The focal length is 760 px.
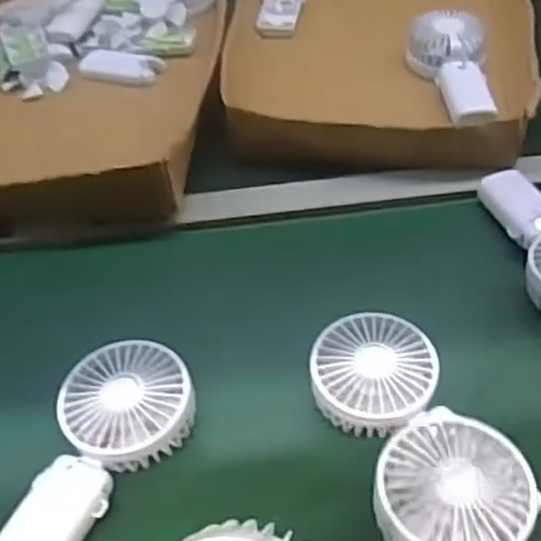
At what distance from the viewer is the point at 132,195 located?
67.2cm

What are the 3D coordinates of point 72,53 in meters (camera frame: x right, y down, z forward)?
(-0.219, -0.242, 0.875)

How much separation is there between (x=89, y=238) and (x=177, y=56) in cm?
27.0

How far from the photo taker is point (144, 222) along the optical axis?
694mm

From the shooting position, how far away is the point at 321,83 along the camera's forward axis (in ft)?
2.583

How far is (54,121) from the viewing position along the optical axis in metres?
0.800

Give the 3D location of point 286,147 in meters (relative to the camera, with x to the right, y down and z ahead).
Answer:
(0.016, -0.117, 0.727)

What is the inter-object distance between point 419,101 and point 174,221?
27.4cm

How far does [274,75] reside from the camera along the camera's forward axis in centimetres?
79.6

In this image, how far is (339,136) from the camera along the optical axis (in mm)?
716

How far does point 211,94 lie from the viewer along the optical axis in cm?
71.1

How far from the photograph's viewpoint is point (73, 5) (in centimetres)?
90.0

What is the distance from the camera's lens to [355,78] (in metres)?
0.797

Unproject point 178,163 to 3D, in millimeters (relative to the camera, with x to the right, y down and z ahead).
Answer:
(-78, -92, 668)

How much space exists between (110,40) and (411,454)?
641 millimetres

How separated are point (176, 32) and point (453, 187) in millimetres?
384
